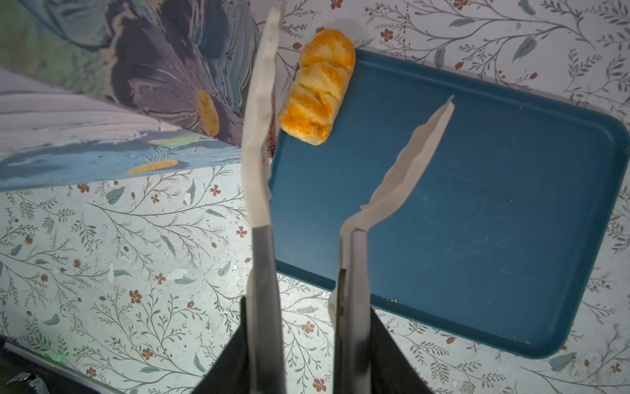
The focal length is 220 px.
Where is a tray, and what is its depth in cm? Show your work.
Pixel: (476, 205)
Edges: (399, 314), (477, 80)
Size in pixels = √((477 - 399)² + (314 - 80)²) = 247 px
Physical size ≈ 27.4 cm
Distance from the camera = focal length · physical size / size in pixels = 220 · 27.4 / 247 = 24.4 cm
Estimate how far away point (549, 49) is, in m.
0.254
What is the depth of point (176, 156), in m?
0.171
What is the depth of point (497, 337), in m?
0.265
